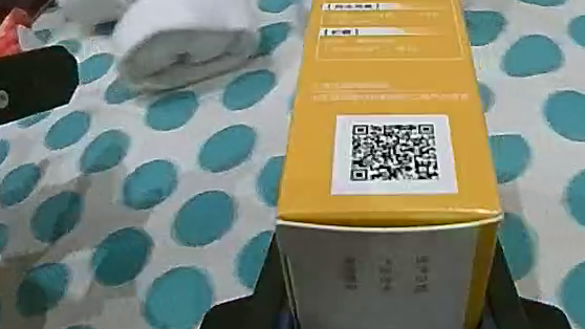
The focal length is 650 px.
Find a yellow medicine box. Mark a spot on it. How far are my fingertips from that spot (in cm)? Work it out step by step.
Where the fingertips would meet: pixel (389, 262), depth ≈ 12.9 cm
Yellow medicine box: pixel (389, 209), depth ≈ 8.3 cm
Ahead = object depth − fingertip depth = 8.3 − 12.9 = -4.6 cm
Right of the fingertips ≈ 0.0 cm
Down from the fingertips ≈ -2.0 cm
Total distance = √(ahead² + right² + down²) = √((-4.6)² + 0.0² + (-2.0)²) = 5.0 cm
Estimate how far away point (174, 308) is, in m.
0.184
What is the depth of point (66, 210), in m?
0.226
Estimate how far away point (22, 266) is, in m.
0.207
